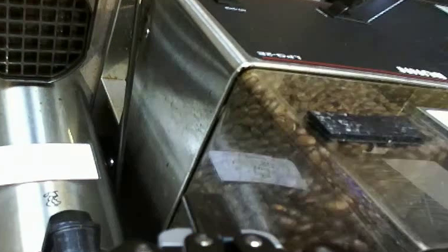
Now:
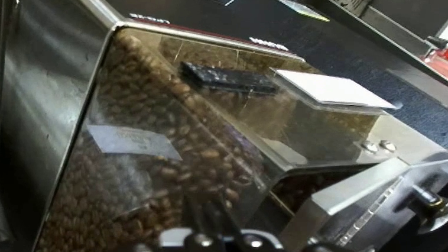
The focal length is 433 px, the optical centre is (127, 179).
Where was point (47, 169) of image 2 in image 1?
[165, 196]
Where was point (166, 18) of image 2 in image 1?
[297, 52]
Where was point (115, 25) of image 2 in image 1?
[241, 66]
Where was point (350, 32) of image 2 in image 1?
out of view
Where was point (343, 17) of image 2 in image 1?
out of view
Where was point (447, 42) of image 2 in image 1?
out of view
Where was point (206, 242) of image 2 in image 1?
on the gripper
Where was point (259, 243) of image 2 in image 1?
on the gripper
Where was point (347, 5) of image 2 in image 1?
out of view
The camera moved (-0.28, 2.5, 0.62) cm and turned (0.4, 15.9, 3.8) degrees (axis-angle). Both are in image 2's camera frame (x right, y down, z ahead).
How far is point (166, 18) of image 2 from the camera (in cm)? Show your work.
Same point in image 1: (297, 52)
Lens distortion: small
With the camera's turn undone = (297, 52) rotated by (-0.4, -15.9, -3.8) degrees = (161, 57)
Shift in y = 57 - 18 = 39 px
Pixels from centre = 57 - 179 = -122 px
Depth = (focal length * move down - pixels from centre * move ahead) / shift = (433 * 2.5 - (-122) * 0.62) / 39 = (1082.5 - (-75.64)) / 39 = 1158.14 / 39 = 29.7 cm
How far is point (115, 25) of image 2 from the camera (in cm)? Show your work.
Same point in image 1: (241, 66)
Lens distortion: small
With the camera's turn undone = (241, 66) rotated by (-0.4, -15.9, -3.8) degrees = (111, 69)
Shift in y = 69 - 25 = 44 px
Pixels from centre = 69 - 179 = -110 px
Depth = (focal length * move down - pixels from centre * move ahead) / shift = (433 * 2.5 - (-110) * 0.62) / 44 = (1082.5 - (-68.2)) / 44 = 1150.7 / 44 = 26.2 cm
